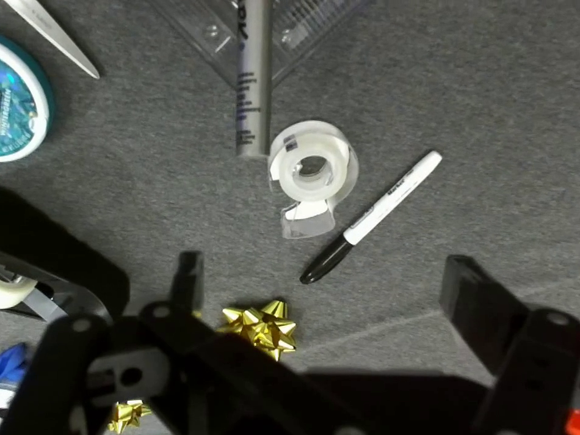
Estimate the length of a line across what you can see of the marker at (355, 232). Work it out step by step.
True size ≈ 13.8 cm
Opposite edges: (303, 283), (438, 153)
Size in the image = √((438 − 303)² + (283 − 153)²) = 187 px
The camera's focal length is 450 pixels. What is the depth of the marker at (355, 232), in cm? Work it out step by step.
Depth = focal length × true size / size in the image = 450 × 13.8 / 187 = 33.2 cm
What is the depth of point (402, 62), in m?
0.270
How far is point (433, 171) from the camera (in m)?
0.314
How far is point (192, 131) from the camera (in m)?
0.290
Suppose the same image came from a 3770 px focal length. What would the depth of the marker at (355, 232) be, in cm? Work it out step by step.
Depth = focal length × true size / size in the image = 3770 × 13.8 / 187 = 278.2 cm
